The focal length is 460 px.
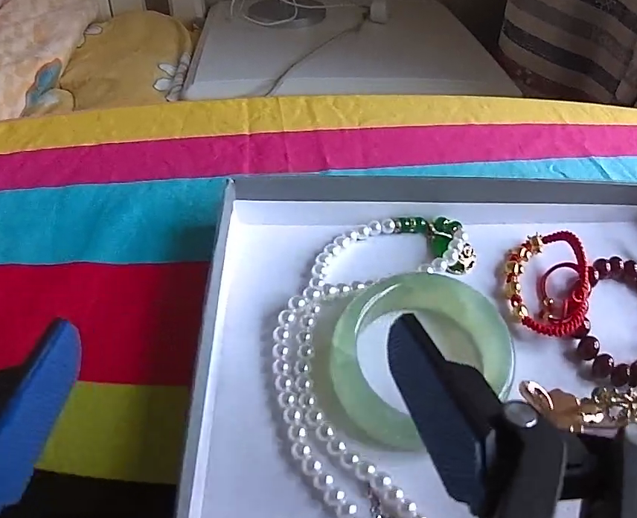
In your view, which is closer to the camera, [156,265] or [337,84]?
[156,265]

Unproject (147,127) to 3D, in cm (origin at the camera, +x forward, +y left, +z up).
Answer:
(29.3, 11.7, 9.1)

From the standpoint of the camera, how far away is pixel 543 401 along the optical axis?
0.168 m

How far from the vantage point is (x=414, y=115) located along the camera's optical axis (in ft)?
1.036

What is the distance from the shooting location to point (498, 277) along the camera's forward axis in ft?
0.729

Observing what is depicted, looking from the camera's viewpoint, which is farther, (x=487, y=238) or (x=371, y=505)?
(x=487, y=238)

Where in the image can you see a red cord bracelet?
(551, 277)

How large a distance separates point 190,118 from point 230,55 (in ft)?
1.416

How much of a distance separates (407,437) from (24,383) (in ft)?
0.429

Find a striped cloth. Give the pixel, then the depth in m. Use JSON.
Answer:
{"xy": [56, 234], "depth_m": 0.228}

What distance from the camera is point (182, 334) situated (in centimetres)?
19.7

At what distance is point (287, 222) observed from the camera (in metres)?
0.233

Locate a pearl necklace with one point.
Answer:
[303, 384]

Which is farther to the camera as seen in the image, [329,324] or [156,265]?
[156,265]

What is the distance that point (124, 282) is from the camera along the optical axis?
21.2 centimetres

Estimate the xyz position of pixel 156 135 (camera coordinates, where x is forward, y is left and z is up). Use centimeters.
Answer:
(28.9, 10.9, 8.3)

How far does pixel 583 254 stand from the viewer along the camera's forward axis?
0.679 ft

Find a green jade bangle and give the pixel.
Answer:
(425, 292)

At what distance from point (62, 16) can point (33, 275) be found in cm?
71.7

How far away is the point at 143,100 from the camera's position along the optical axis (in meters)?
0.606

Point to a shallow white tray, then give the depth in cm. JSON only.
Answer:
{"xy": [228, 384], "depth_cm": 17.9}

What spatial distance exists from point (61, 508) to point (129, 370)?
0.069 metres
